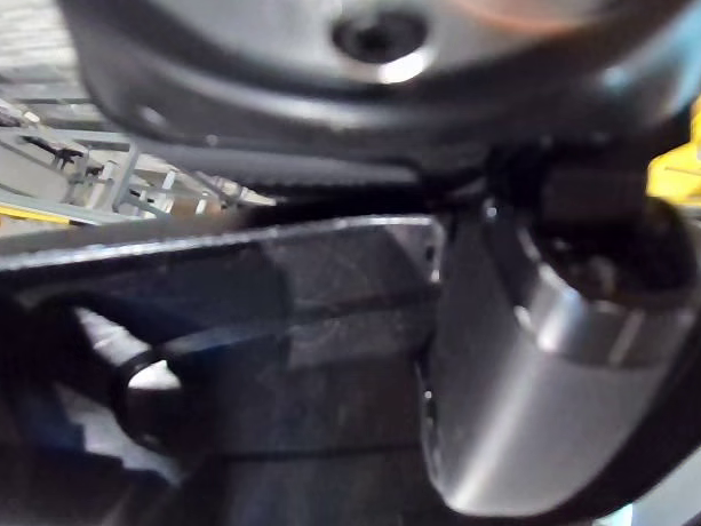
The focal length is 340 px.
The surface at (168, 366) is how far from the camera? 0.099 meters
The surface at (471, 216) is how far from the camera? 0.062 meters
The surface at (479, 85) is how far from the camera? 0.044 meters
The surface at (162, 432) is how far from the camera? 0.111 meters
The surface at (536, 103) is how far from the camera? 0.045 meters
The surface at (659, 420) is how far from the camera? 0.091 meters
